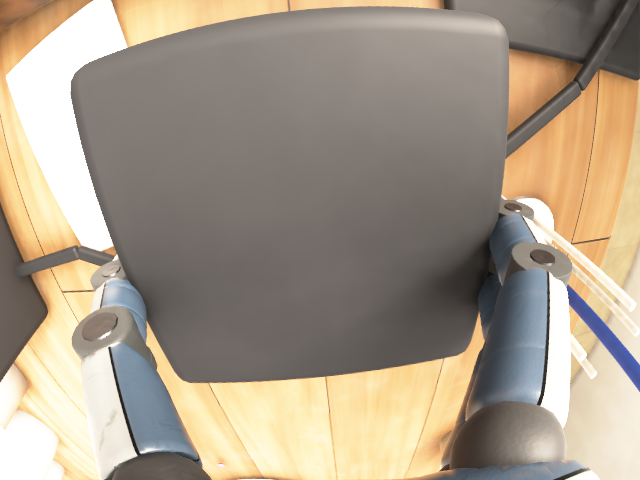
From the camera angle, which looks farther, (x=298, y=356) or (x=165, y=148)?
(x=298, y=356)

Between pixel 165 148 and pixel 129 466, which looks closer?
pixel 129 466

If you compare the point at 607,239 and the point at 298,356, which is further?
the point at 607,239

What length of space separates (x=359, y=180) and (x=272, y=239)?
0.029 meters

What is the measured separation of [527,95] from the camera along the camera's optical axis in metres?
0.197

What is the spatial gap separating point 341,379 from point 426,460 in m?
0.325

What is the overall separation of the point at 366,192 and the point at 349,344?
57 mm

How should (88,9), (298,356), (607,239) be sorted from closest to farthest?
(298,356) < (88,9) < (607,239)

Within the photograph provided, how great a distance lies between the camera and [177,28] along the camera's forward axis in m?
0.167

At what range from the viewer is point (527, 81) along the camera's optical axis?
19.2 cm

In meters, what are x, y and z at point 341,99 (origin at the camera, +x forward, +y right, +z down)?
(0.075, 0.005, -0.034)

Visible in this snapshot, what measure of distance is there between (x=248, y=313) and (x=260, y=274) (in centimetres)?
1.6

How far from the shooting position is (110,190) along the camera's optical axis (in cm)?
8.1

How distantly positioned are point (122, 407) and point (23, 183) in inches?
11.14

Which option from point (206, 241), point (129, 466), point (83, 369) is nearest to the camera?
point (129, 466)

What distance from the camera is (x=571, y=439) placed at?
1.612 metres

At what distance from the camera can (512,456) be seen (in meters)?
0.031

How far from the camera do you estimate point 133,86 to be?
68 millimetres

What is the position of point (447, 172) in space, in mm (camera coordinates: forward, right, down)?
(85, 35, -19)

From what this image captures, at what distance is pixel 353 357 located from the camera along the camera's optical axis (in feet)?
0.385

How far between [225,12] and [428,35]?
160mm

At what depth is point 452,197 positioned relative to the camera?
0.089m

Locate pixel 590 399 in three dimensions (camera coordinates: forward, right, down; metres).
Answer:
(1.505, 1.850, 1.091)
